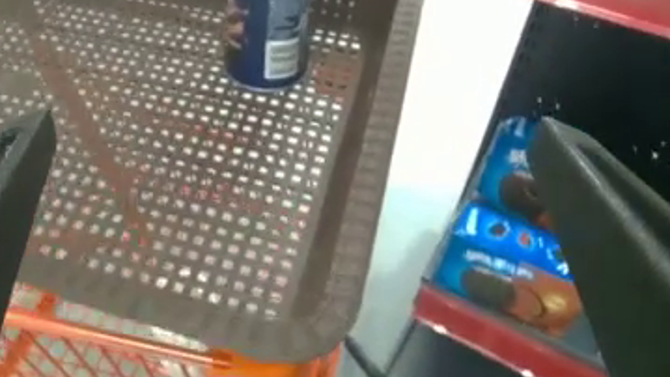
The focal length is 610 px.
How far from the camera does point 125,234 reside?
369 mm

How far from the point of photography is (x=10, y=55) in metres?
0.46

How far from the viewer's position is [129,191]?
389 mm

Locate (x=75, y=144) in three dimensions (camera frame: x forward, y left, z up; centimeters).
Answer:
(40.8, 18.3, 3.1)

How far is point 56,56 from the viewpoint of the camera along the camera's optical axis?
46.2 centimetres

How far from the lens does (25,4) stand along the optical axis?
19.88 inches

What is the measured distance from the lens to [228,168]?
40.9 centimetres

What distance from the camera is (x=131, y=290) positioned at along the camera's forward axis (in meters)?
0.27

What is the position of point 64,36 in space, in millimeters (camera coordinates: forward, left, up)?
(480, 226, 128)

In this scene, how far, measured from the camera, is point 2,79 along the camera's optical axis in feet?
1.45

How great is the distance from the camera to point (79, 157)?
0.40 metres
